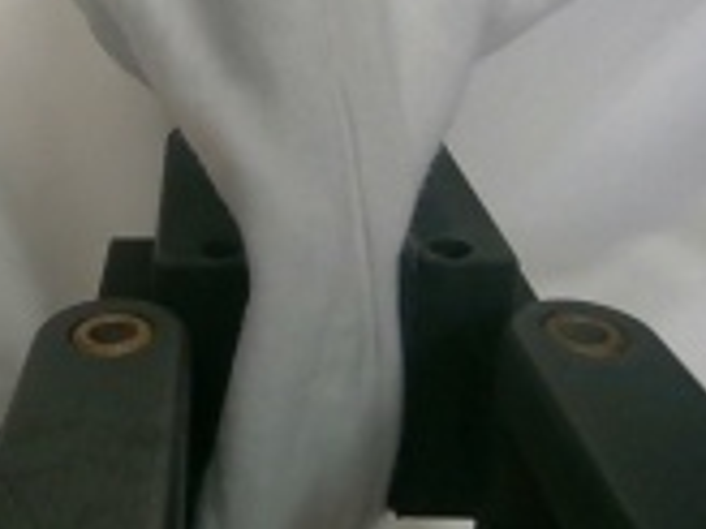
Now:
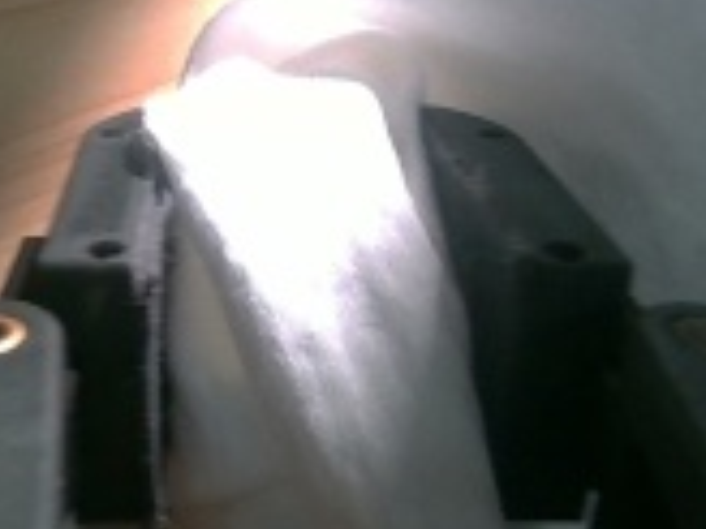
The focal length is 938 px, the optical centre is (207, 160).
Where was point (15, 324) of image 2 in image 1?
on the gripper
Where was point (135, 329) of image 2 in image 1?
on the gripper
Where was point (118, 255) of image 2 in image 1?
on the gripper
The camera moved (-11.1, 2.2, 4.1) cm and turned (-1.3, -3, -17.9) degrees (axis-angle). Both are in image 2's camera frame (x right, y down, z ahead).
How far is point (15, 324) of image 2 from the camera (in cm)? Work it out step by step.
Match in image 1: it moves with the camera, so can't triangulate
Estimated depth ≈ 7.2 cm
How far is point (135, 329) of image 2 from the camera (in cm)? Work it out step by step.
Match in image 1: it moves with the camera, so can't triangulate
Estimated depth ≈ 7.6 cm
